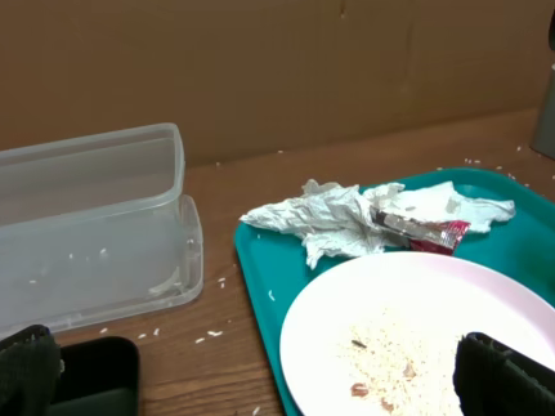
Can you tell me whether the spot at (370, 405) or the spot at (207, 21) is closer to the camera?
the spot at (370, 405)
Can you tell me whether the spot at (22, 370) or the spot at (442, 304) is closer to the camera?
the spot at (22, 370)
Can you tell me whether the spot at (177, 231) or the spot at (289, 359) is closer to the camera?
the spot at (289, 359)
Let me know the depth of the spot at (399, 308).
12.5 inches
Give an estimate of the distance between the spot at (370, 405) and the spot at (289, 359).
2.2 inches
